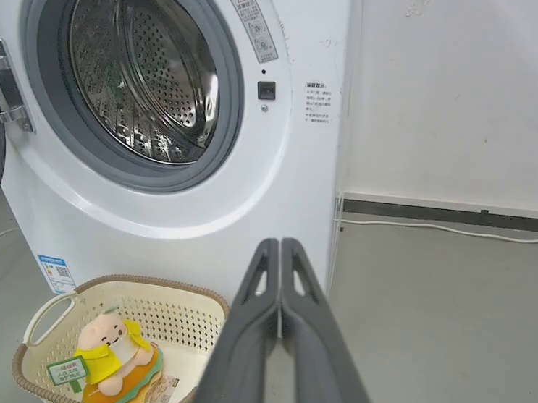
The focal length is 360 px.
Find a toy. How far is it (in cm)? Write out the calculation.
Position in the image: (123, 359)
Edges: (75, 351), (161, 366)
Apparent span = sqrt((161 - 75)^2 + (366 - 351)^2) = 87 px
Real span: about 14.0 cm
Depth = focal length * real span / apparent span = 360 * 14.0 / 87 = 57.9 cm
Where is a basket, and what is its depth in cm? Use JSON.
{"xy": [177, 310], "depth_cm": 65.0}
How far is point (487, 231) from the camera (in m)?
0.979
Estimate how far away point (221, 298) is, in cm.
58.9
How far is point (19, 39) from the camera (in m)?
0.494
